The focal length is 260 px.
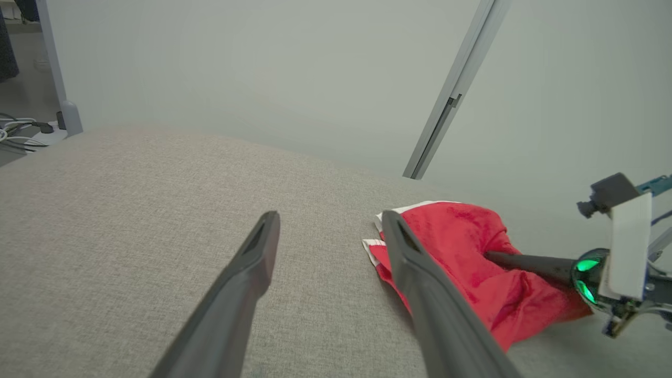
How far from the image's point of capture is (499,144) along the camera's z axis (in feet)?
2.349

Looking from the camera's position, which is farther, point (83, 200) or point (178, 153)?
point (178, 153)

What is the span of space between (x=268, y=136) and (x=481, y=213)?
0.569m

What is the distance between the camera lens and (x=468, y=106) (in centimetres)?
67.3

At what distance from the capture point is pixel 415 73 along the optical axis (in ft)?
2.065

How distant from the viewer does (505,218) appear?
1.359 ft

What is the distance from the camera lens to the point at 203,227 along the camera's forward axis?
0.780 feet

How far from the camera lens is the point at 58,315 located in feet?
0.497

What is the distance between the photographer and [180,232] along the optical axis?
8.91 inches

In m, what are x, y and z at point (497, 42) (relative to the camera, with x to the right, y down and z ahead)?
(0.382, -0.332, 0.596)

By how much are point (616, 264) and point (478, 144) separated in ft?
1.986

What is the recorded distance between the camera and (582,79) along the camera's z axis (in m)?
0.619

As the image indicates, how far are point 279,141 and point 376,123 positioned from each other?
265 millimetres

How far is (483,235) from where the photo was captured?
281 millimetres

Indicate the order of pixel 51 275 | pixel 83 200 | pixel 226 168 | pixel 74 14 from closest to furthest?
1. pixel 51 275
2. pixel 83 200
3. pixel 226 168
4. pixel 74 14

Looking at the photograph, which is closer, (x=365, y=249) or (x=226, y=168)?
(x=365, y=249)

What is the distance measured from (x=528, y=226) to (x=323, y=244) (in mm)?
365

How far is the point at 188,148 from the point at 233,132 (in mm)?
361

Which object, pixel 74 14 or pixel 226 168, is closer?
pixel 226 168

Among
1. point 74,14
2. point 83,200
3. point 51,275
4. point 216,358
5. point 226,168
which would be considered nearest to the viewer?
point 216,358

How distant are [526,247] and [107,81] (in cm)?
95.9

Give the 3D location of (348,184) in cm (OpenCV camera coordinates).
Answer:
(2.0, 0.2, 37.3)

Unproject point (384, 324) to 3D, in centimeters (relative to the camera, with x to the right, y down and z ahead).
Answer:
(3.8, 10.8, 19.9)
